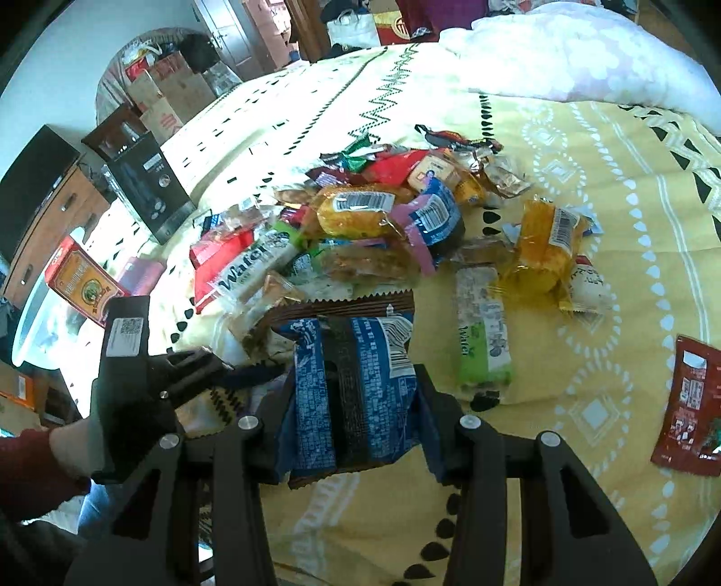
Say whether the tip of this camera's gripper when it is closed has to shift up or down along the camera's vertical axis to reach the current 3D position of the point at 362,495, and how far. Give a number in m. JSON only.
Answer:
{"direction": "down", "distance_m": 0.094}

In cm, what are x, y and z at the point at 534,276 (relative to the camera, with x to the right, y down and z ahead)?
(12.8, -1.8, 17.3)

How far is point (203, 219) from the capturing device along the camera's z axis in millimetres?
385

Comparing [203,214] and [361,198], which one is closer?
[361,198]

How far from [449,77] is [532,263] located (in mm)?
592

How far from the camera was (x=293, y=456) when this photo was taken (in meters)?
0.08

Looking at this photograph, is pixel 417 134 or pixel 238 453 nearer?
pixel 238 453

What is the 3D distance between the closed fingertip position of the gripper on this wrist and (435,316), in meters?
0.11

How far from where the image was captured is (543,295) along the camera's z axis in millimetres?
187

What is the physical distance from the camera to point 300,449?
0.283 feet

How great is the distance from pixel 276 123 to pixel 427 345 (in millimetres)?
587

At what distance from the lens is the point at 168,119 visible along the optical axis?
1.15 metres

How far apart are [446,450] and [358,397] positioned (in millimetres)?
38

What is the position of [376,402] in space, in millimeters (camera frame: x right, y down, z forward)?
(6, 36, 94)

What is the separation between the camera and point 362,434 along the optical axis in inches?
3.57

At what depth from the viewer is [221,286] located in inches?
9.26

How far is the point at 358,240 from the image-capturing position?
247 mm

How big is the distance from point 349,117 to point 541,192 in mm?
376

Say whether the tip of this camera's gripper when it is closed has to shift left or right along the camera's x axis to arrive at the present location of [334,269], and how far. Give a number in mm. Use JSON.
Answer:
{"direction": "left", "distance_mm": 23}

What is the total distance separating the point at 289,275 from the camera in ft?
0.86

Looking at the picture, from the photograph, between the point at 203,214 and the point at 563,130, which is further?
the point at 203,214

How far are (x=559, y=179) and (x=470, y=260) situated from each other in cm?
18.8

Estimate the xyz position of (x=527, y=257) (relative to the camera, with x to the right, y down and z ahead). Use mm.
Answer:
(121, -32, 173)

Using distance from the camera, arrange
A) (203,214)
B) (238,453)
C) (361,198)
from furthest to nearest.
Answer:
(203,214), (361,198), (238,453)

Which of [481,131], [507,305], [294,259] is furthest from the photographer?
[481,131]

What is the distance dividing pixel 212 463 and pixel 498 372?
166 millimetres

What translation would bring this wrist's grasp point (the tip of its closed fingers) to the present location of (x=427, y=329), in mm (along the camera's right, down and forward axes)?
(52, -15, 82)
